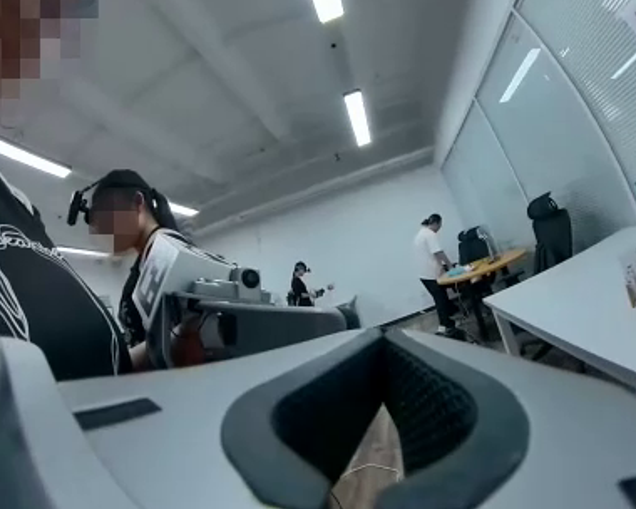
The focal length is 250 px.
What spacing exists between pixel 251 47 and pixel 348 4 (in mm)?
1209

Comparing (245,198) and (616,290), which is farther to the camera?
(245,198)

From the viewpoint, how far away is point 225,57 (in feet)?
8.017

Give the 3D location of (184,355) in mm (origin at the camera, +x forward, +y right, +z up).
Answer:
(194, -104, -79)

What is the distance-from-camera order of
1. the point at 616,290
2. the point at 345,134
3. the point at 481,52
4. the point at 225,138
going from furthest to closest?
the point at 345,134 > the point at 225,138 > the point at 481,52 > the point at 616,290

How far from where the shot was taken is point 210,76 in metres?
2.729

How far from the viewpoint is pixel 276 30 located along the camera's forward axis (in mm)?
2209

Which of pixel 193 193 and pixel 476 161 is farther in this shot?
pixel 193 193

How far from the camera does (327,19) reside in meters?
1.404

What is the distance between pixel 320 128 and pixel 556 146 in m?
3.737

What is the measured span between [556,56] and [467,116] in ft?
5.375

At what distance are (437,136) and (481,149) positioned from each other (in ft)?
4.716

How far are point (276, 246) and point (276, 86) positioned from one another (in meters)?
2.997

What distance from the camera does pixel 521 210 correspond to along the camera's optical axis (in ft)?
6.411

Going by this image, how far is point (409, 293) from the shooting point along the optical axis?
4.287 meters

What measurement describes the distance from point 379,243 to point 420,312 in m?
1.440

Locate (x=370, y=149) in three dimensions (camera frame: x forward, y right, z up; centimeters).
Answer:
(436.4, 92.5, 194.2)

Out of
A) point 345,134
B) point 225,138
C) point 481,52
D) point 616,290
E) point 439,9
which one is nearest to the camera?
point 616,290

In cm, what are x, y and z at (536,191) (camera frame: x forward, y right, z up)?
(159.4, 185.2, 48.5)

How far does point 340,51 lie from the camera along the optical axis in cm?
257.8

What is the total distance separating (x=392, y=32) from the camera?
7.547ft

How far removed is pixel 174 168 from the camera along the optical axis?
14.636 ft

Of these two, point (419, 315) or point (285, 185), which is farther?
point (285, 185)
